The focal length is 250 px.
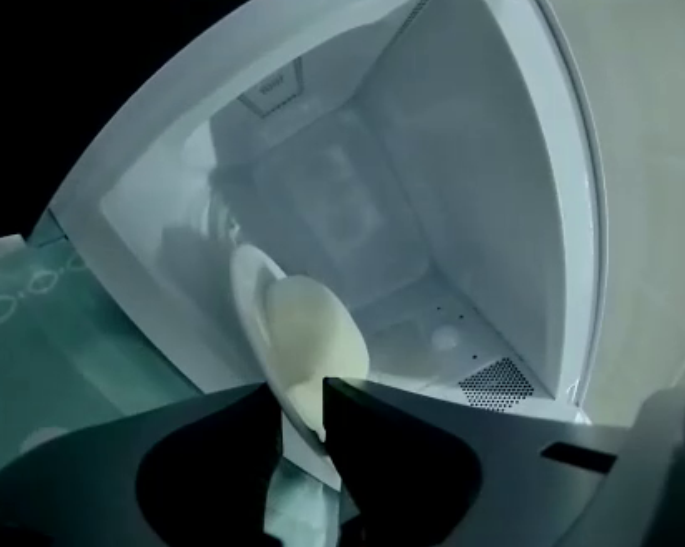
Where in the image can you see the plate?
(246, 301)

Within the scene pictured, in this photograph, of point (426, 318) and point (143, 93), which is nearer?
point (143, 93)

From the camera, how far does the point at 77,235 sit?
7.7cm

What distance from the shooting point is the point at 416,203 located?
319 mm

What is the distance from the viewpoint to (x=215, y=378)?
0.125 meters

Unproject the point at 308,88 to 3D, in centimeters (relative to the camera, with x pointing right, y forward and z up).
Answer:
(-2.9, 21.7, 18.8)

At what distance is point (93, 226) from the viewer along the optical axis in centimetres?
7.8

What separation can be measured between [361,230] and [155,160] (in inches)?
11.70

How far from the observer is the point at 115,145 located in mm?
61

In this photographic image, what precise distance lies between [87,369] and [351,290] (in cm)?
34.7

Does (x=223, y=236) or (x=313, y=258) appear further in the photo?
(x=313, y=258)

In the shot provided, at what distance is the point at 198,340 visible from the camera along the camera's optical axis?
0.376ft

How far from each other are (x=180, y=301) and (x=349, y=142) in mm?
287

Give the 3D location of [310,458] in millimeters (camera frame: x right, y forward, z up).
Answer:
(-20, 166, -140)

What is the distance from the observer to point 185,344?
0.113m

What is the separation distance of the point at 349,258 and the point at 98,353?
325mm

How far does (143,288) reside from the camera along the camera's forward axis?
0.316 feet

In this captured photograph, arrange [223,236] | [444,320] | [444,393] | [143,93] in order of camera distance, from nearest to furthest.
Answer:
[143,93]
[223,236]
[444,393]
[444,320]

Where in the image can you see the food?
[315, 341]
